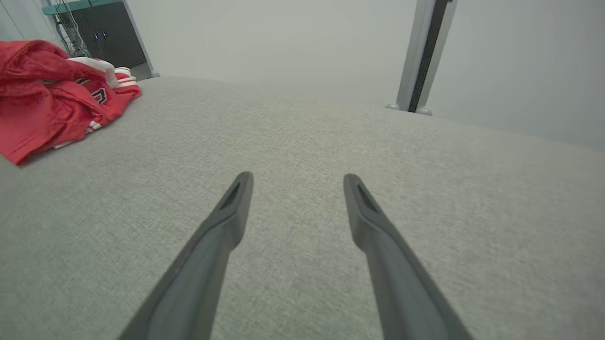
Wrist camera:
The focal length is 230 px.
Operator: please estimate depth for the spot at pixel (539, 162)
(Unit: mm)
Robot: 224
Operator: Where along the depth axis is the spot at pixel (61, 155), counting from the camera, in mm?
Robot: 268
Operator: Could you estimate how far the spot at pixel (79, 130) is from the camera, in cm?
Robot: 28.6
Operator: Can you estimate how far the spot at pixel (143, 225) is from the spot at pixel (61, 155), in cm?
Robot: 19.9
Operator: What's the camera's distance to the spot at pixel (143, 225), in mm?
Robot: 180
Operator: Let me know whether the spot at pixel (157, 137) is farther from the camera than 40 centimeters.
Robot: no
